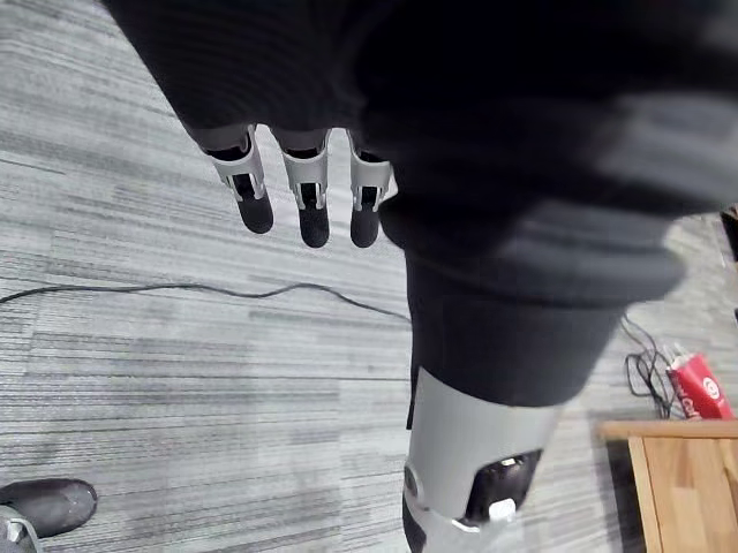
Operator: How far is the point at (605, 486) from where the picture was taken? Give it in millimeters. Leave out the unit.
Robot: 973
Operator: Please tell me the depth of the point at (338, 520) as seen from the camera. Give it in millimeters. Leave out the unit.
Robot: 601
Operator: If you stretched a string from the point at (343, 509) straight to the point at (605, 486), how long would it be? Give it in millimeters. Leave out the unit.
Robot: 806
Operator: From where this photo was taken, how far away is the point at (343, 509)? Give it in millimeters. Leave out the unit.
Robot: 609
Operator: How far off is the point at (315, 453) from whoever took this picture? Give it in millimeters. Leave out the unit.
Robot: 611
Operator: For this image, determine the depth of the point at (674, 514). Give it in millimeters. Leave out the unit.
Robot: 899
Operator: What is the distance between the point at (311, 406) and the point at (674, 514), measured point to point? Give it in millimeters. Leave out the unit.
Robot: 1009
